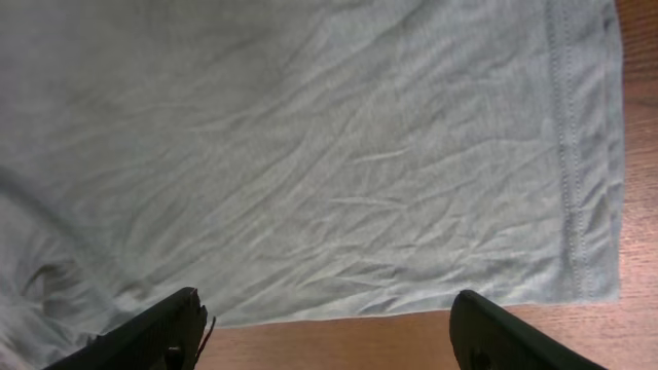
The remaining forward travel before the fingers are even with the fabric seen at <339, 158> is 12 cm.
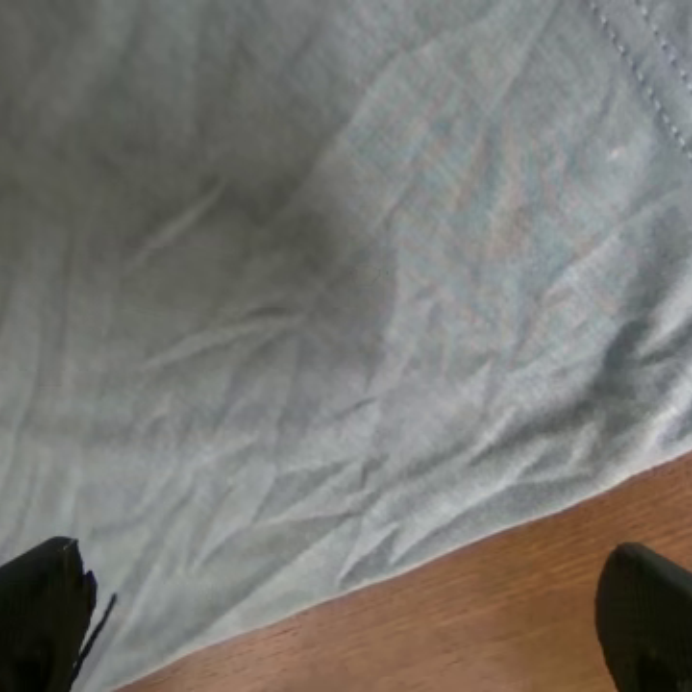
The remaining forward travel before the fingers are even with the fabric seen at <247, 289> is 7 cm.
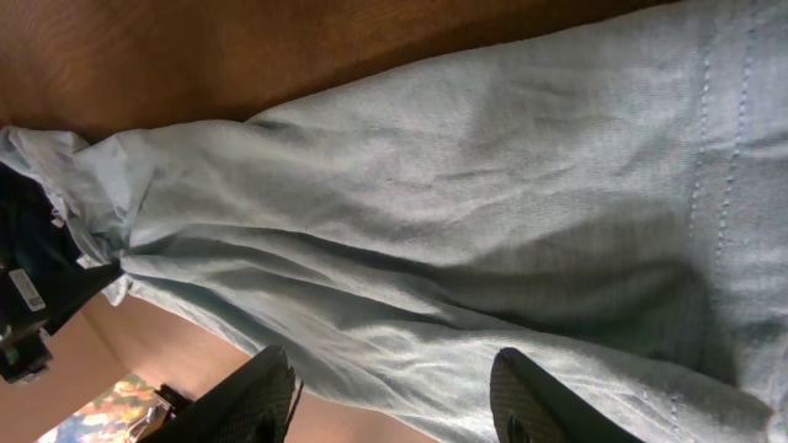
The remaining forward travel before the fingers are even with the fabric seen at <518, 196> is 5 cm.
